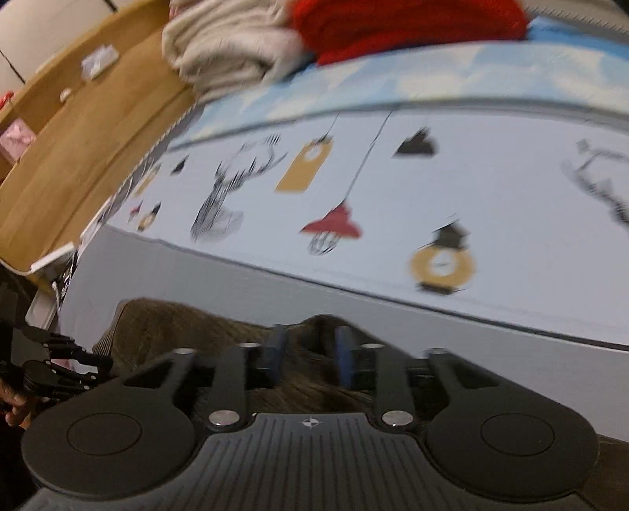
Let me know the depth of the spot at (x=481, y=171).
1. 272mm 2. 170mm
1
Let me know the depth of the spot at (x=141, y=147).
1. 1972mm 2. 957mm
2
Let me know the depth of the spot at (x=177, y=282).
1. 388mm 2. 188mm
1
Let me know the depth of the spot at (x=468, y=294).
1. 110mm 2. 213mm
2
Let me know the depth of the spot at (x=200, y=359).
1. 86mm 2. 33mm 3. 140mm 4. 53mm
1
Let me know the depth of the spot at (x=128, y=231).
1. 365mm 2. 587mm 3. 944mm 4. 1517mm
2
